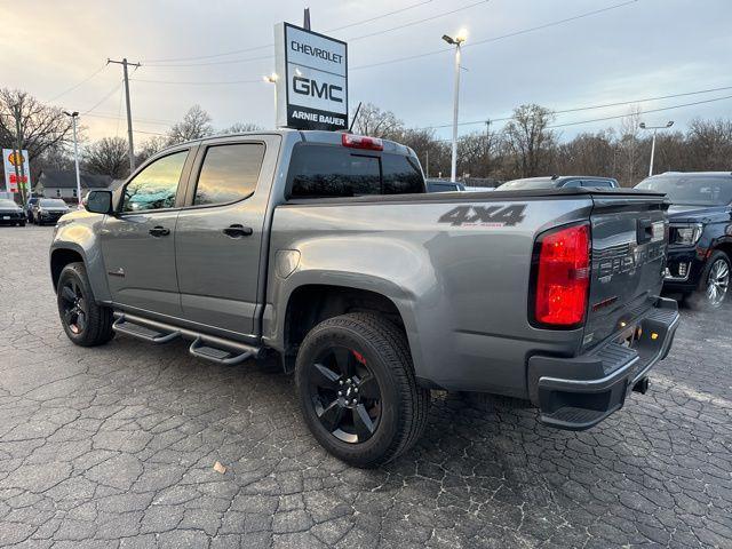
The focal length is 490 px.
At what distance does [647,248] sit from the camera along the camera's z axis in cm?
280

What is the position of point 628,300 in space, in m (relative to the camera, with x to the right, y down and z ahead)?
(1.44, 0.14, 2.67)

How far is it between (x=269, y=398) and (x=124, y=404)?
107 cm

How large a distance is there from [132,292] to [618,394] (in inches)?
150

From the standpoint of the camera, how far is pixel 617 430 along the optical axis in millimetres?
3336

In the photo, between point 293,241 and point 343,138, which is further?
point 343,138

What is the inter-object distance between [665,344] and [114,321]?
458 centimetres

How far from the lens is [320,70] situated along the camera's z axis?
10.6 meters

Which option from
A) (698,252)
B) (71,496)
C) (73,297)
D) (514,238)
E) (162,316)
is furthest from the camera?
(698,252)

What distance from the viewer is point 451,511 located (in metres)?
2.49

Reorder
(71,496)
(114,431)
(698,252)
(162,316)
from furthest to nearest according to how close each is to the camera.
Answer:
1. (698,252)
2. (162,316)
3. (114,431)
4. (71,496)

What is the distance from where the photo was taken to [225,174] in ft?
11.7

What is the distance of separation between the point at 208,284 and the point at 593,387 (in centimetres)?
258

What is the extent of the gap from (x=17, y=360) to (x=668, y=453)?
5.41 m

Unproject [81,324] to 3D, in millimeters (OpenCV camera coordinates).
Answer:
(-2857, 500, 4906)

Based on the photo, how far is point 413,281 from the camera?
8.03ft

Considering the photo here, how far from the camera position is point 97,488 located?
104 inches

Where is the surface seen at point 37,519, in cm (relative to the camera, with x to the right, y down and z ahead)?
(-161, 120, 239)

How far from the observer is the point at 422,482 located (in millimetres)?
2748

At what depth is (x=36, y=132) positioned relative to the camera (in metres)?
62.5

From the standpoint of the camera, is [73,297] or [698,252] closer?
[73,297]

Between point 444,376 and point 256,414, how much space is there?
1.67 m

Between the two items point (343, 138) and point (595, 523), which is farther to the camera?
point (343, 138)
